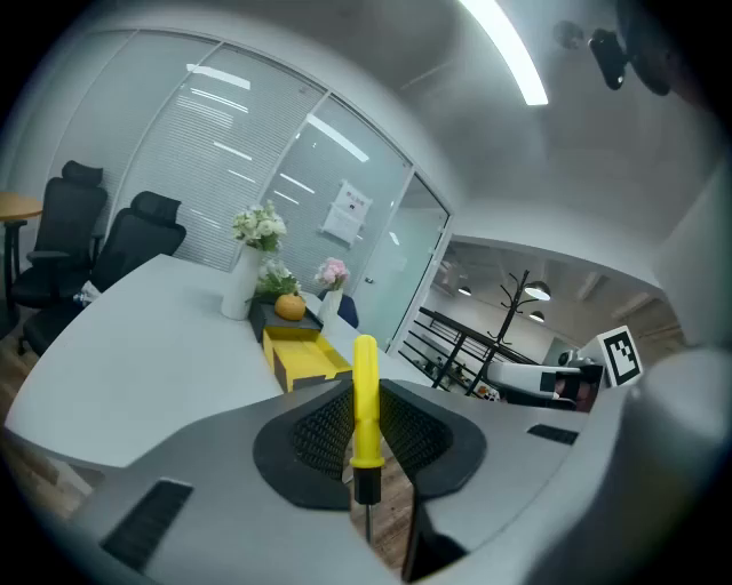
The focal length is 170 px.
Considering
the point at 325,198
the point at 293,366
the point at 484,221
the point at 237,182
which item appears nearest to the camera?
the point at 293,366

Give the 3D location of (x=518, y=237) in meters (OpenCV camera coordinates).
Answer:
(1.695, -0.637, 1.481)

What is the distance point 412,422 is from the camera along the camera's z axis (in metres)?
0.074

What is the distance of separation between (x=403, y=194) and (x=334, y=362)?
178.6 cm

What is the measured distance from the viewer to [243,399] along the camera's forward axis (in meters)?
0.247

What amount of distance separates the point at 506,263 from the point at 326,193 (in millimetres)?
4376

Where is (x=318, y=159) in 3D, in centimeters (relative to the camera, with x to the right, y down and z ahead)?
(-36.7, -106.8, 113.0)

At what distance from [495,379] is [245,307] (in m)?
0.616

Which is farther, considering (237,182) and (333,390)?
(237,182)

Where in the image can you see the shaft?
[368, 520]

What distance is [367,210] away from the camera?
4.940ft

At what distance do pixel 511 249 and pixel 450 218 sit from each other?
0.921m

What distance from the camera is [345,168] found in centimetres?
126.5

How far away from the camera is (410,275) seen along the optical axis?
2.269 m

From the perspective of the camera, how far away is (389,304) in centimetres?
231.9

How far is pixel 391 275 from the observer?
2296 mm

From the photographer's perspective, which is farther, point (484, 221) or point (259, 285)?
point (484, 221)

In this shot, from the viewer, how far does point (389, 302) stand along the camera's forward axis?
2.321m
